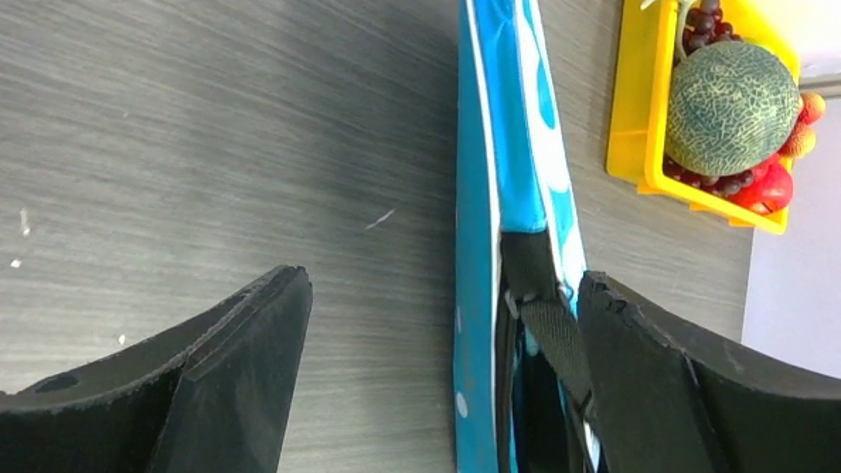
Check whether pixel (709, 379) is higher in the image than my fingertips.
No.
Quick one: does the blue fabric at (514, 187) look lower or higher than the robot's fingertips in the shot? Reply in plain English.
The blue fabric at (514, 187) is higher in the shot.
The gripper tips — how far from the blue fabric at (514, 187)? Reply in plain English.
Roughly 7.5 centimeters.
